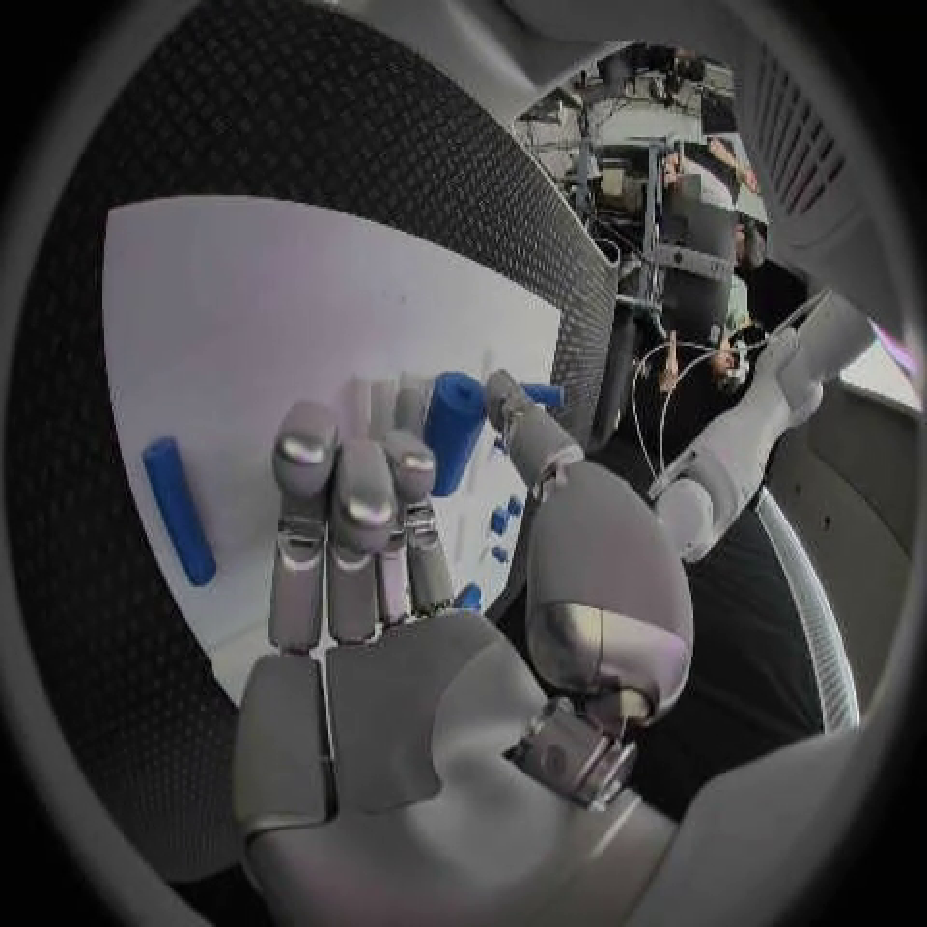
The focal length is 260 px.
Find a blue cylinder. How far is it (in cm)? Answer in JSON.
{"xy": [454, 420], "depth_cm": 14.4}
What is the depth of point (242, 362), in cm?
8.2
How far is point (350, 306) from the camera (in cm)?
11.2
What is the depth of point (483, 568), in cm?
33.7
